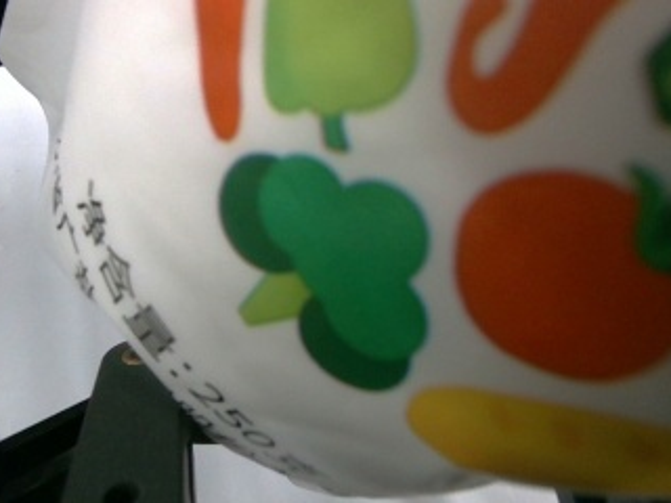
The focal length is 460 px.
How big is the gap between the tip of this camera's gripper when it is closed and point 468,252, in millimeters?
72

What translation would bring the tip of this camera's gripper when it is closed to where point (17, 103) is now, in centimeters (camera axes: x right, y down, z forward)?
(-19.0, -9.3, 14.4)

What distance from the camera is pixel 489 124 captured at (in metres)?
0.038

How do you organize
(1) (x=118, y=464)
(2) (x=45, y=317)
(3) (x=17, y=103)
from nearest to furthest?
(1) (x=118, y=464) → (2) (x=45, y=317) → (3) (x=17, y=103)

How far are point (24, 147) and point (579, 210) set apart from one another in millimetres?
270

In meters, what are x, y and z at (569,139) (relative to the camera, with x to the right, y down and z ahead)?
(0.018, -0.009, 0.036)

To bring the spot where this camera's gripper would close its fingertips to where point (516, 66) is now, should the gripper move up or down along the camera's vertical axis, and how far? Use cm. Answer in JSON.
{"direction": "up", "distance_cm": 2.1}

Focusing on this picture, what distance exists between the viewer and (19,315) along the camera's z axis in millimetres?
163

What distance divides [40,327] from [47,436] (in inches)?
4.24

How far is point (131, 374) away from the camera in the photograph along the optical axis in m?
0.073

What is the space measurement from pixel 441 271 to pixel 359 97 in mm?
18

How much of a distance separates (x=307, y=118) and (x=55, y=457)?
0.222 ft

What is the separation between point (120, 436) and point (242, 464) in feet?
0.250

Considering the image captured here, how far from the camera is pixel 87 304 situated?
16.5cm

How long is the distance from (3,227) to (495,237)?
22.1 cm

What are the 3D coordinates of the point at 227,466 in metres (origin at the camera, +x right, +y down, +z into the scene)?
(-0.031, 0.061, 0.128)

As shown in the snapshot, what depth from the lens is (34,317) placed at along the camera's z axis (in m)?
0.161

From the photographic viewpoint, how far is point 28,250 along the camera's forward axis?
183mm

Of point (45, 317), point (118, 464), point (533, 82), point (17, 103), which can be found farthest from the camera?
point (17, 103)

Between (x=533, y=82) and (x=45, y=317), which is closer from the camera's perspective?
(x=533, y=82)

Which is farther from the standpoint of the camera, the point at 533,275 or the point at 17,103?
the point at 17,103

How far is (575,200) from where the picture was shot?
37 millimetres

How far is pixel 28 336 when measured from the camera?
15.6 cm

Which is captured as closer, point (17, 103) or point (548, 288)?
point (548, 288)

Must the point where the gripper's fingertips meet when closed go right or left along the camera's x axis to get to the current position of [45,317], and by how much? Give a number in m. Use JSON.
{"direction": "left", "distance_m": 0.110}

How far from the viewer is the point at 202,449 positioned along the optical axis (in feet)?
0.428

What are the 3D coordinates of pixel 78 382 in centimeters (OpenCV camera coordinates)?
(-8.4, 4.3, 14.5)
